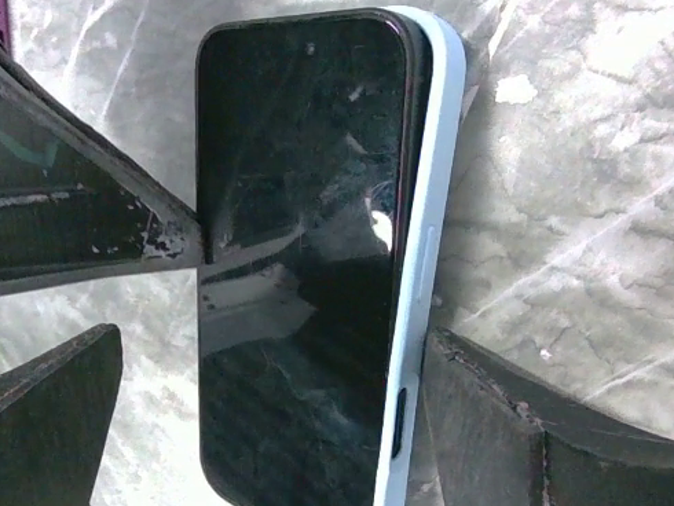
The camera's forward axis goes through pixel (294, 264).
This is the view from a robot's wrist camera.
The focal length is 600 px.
Question: Give me the position of the black phone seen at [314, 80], taking the gripper's closed fingertip point as the reference, in cm along the camera axes (x right, y down, z forward).
Answer: (1.0, -6.1, -1.1)

